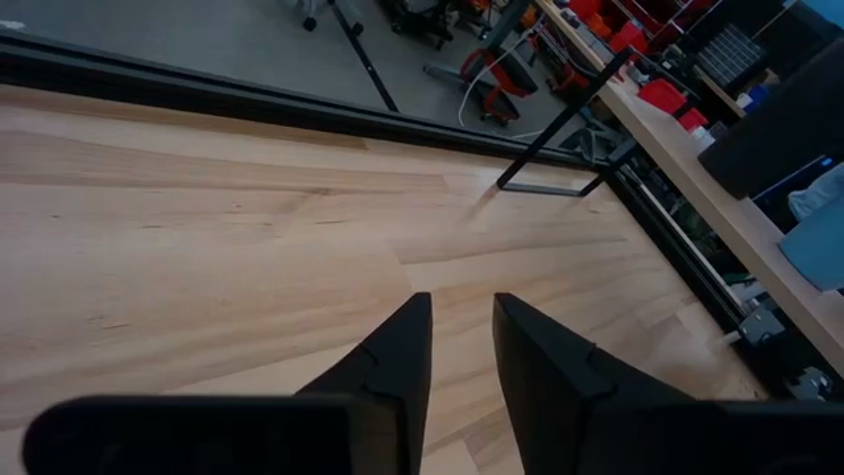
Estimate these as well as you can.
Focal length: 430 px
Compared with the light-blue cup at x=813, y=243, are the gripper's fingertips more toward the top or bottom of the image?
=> Bottom.
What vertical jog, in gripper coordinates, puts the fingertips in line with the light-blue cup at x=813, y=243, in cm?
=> 6.6 down
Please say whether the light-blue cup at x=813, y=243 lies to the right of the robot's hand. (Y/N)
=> Y.
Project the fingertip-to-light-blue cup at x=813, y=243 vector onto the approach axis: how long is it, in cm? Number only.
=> 23.5
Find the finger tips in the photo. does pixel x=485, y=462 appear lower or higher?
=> Lower.
